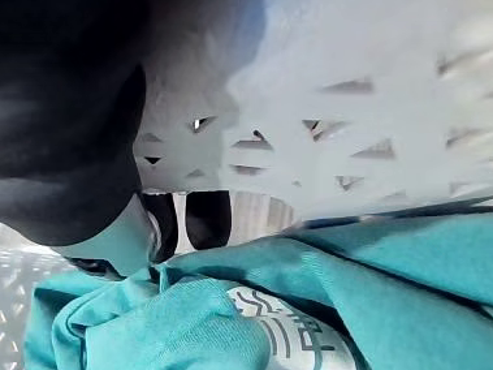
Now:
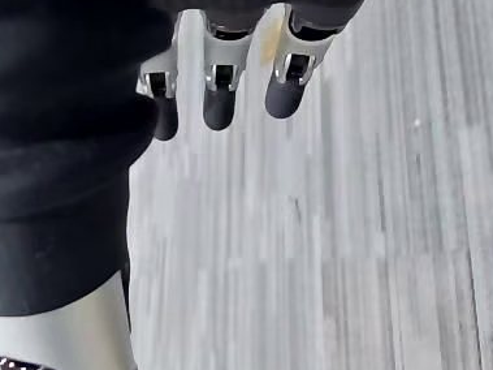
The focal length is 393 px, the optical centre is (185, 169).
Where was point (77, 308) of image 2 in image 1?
on the gripper
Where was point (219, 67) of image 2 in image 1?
moved
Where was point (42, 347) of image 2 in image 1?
moved
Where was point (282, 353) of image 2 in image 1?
hidden
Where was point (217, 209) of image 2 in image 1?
hidden
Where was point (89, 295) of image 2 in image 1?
on the gripper
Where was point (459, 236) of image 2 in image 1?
hidden
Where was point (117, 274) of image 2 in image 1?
on the gripper
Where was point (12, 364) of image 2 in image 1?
on the gripper
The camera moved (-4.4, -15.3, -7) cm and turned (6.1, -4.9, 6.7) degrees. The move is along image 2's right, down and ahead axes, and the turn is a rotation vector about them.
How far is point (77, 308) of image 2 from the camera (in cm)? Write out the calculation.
Match in image 1: it moves with the camera, so can't triangulate
Depth: about 6.7 cm
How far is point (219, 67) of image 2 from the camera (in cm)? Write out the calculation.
Match in image 1: it moved, so can't triangulate
Depth: about 16.3 cm
